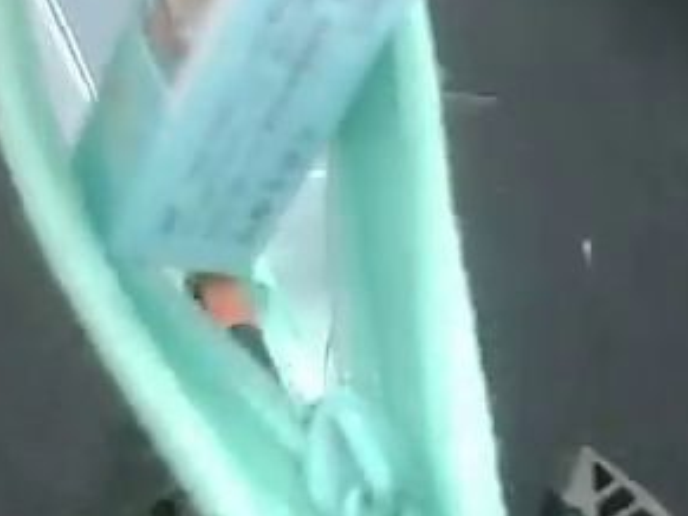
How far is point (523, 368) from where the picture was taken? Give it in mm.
316 mm
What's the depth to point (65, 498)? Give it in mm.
272 mm
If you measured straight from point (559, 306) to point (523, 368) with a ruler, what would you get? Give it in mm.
28 mm
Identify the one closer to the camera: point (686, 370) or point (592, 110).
point (686, 370)
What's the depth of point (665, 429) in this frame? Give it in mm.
312 mm
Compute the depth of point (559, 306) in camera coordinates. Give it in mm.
333 mm
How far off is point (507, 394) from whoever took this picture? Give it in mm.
310 mm
